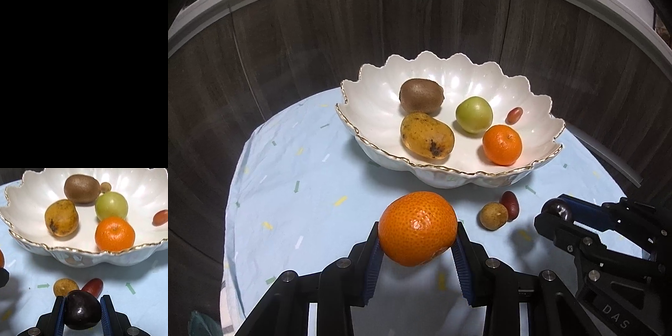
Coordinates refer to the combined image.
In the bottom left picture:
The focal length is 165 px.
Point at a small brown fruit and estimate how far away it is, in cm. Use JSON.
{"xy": [65, 287], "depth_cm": 16.1}
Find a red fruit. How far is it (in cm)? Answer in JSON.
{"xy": [94, 286], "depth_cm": 16.9}
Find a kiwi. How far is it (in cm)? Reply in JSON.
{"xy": [82, 189], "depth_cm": 25.2}
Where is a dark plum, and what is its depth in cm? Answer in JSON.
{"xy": [82, 310], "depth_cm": 10.3}
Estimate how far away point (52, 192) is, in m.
0.30
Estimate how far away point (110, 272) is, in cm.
19.4
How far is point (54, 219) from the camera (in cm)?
20.6
